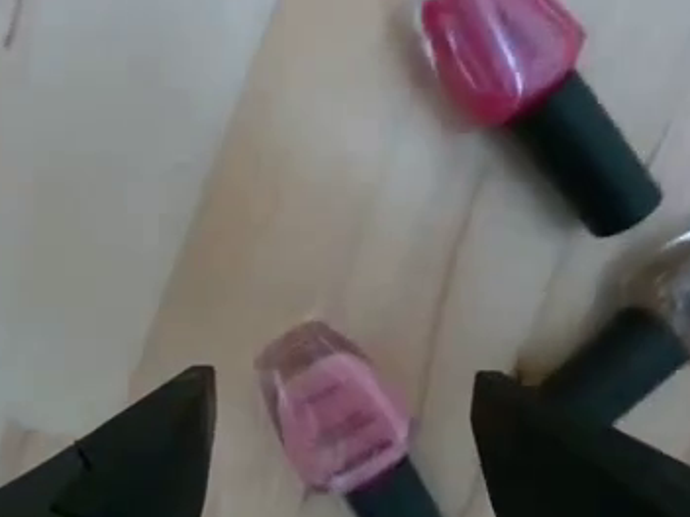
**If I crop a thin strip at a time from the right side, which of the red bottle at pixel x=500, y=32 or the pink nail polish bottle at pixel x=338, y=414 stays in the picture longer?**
the pink nail polish bottle

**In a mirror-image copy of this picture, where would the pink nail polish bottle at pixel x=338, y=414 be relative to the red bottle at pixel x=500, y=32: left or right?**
right

